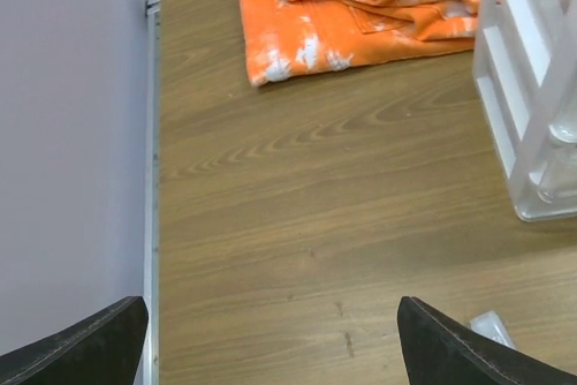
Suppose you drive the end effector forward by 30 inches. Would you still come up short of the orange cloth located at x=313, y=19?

no

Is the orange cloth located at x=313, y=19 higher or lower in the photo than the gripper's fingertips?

The orange cloth located at x=313, y=19 is higher in the photo.

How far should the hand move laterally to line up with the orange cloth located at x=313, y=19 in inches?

1.3 inches to the right, more or less.

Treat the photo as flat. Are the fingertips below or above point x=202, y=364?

In the photo, the fingertips are above point x=202, y=364.

